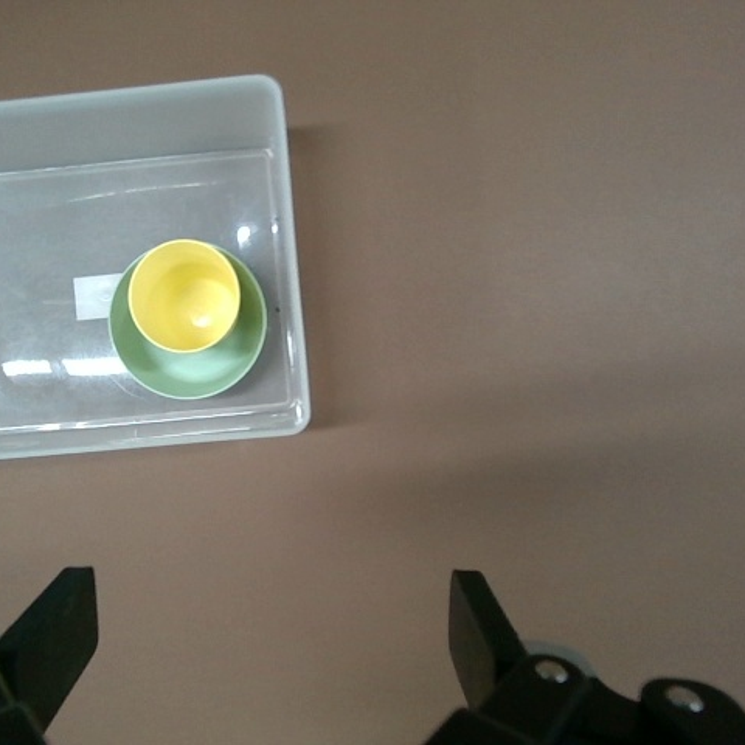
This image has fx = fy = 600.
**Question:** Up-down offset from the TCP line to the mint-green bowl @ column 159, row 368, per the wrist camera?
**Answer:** up: 4.2 centimetres

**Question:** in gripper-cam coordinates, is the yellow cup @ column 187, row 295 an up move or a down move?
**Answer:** up

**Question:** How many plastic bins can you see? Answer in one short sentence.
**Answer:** There is one plastic bin in view.

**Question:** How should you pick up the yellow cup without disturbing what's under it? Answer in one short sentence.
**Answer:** Grip it gently by the rim and lift it straight up.

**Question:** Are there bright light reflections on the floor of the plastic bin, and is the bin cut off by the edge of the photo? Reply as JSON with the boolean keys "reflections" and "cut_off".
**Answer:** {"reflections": true, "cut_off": true}

